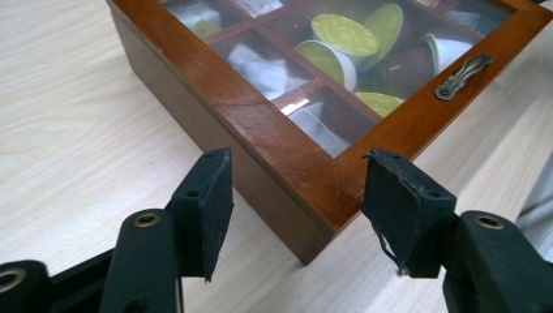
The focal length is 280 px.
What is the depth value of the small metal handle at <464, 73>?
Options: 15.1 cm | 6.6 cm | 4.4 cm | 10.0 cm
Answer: 15.1 cm
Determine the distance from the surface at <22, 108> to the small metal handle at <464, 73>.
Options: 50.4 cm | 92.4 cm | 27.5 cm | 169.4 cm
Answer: 27.5 cm
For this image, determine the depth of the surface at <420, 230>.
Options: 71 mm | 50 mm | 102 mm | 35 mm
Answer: 71 mm
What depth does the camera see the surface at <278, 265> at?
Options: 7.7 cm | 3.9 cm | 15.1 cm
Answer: 15.1 cm
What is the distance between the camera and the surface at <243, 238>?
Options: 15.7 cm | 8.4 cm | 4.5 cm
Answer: 15.7 cm
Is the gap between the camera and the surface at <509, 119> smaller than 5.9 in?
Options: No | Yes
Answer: No
